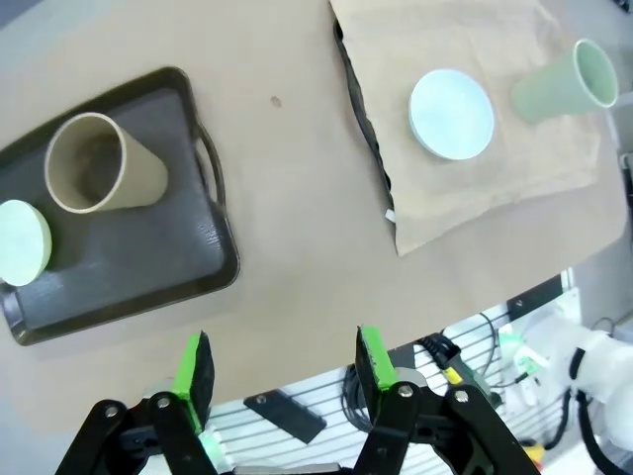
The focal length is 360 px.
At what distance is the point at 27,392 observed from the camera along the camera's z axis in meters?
0.428

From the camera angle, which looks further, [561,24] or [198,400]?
[561,24]

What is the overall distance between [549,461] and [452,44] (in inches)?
36.02

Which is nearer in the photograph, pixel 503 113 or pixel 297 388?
pixel 503 113

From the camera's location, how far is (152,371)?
44.4 cm

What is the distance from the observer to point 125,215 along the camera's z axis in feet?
1.384

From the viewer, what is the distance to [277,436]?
61.1cm

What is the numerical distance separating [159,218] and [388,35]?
38.7 cm

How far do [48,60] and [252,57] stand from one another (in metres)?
0.326

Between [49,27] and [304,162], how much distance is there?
0.477m

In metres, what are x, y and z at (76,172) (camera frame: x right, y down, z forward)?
(-0.239, -0.074, 0.311)

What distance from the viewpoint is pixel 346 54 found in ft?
1.350

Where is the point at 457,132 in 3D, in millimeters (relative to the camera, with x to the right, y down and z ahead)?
(179, -136, 393)

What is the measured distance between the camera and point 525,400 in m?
0.633

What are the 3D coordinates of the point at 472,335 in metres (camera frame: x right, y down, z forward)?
(0.316, 0.176, 0.631)

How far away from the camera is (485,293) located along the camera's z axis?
1.559ft

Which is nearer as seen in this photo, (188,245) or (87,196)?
(87,196)

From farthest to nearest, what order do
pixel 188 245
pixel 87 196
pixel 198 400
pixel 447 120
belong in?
pixel 188 245, pixel 447 120, pixel 87 196, pixel 198 400

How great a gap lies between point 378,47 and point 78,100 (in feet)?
1.379

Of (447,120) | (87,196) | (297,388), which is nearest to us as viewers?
(87,196)

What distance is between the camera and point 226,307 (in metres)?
0.446

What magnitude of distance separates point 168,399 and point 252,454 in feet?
2.061

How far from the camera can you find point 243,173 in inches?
17.10
